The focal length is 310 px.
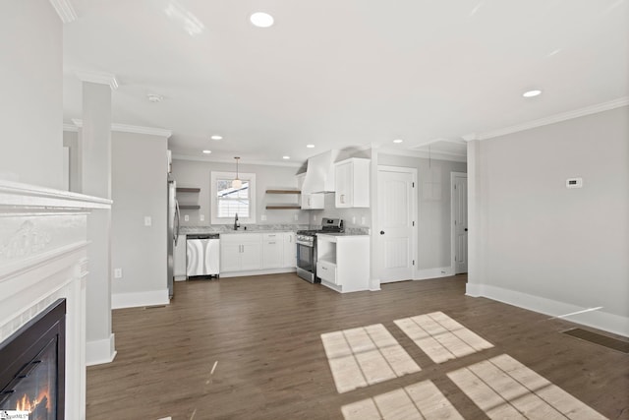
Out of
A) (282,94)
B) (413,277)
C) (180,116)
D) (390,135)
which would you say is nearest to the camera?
(282,94)

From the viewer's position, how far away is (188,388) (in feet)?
7.45

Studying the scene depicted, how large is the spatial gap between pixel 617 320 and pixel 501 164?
223 cm

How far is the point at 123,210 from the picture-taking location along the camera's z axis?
13.9 feet

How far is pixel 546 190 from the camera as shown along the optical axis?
393 cm

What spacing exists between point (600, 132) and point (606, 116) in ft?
0.56

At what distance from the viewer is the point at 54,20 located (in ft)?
5.58

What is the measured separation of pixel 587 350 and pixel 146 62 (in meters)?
4.61

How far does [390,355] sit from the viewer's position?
9.16 ft

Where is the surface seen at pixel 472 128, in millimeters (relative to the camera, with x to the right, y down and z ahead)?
(2235, -1156, 4359)

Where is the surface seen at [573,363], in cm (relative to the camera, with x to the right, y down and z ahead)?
(221, 131, 262)

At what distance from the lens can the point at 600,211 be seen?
3443 mm

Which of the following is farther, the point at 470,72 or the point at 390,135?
the point at 390,135

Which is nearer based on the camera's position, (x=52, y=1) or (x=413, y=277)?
(x=52, y=1)

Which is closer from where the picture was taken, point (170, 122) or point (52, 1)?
point (52, 1)

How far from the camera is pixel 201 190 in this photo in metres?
6.60

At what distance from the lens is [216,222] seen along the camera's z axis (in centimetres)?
673

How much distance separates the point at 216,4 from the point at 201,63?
30.8 inches

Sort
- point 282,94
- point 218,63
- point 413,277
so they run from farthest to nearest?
1. point 413,277
2. point 282,94
3. point 218,63

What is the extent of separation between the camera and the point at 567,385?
7.54 feet

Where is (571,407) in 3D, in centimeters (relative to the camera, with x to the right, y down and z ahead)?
(170, 131, 203)

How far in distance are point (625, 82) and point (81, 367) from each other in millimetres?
4690

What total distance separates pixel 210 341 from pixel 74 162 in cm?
326
